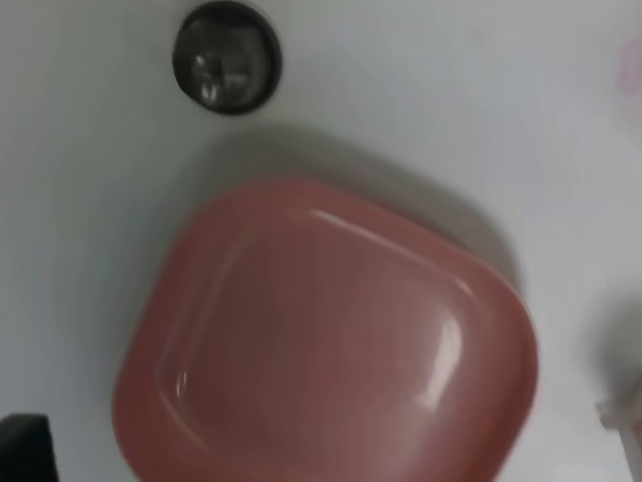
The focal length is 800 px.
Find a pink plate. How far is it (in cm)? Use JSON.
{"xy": [325, 378], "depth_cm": 29.4}
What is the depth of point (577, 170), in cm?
27.0
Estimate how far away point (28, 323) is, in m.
0.298
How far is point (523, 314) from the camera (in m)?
0.269
